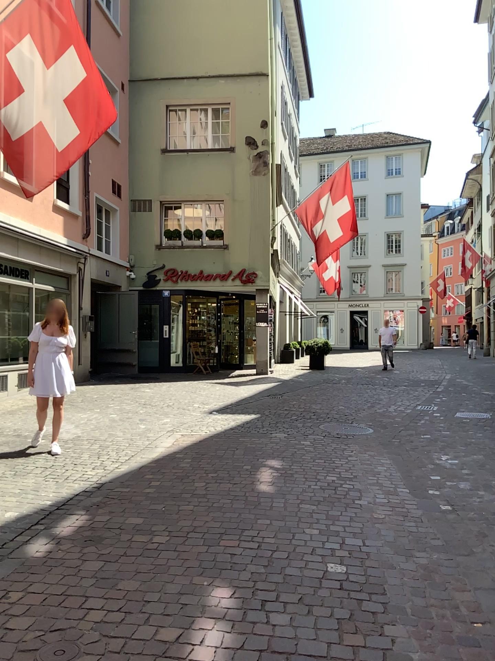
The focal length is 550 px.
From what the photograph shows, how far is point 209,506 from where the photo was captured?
4109mm

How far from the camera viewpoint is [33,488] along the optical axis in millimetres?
4543

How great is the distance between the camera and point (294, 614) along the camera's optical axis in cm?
260

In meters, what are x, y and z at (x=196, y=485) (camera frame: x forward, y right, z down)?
(4.58, -0.44, 1.31)

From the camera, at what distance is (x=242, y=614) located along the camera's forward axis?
2590 mm

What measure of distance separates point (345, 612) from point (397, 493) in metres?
1.97

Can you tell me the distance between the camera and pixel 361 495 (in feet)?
14.3

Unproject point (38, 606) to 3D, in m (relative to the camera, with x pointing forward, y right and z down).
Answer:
(2.69, -1.03, 1.36)

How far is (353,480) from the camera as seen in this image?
4.73 metres

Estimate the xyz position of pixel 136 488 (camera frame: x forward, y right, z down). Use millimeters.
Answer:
(4531, -924, 1314)

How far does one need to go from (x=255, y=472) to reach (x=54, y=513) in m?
1.74

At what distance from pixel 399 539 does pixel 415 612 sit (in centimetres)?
91

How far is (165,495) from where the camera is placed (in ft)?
14.2

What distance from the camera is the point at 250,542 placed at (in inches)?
136

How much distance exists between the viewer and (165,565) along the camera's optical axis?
312 cm
